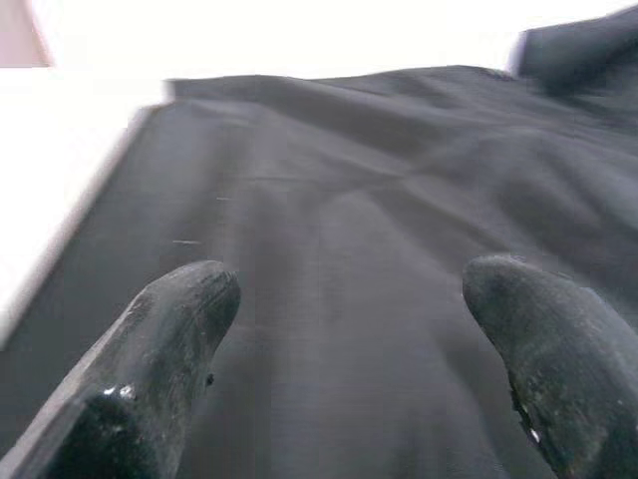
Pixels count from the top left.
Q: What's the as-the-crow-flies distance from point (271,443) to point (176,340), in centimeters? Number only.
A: 8.2
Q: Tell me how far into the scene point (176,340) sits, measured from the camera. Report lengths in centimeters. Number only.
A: 6.9
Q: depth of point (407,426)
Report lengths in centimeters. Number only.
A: 14.4
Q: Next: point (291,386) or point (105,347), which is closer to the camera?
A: point (105,347)
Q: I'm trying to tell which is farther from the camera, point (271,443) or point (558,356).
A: point (271,443)
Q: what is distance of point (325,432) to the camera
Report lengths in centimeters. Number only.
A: 14.0
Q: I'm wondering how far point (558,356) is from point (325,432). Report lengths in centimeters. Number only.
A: 9.6
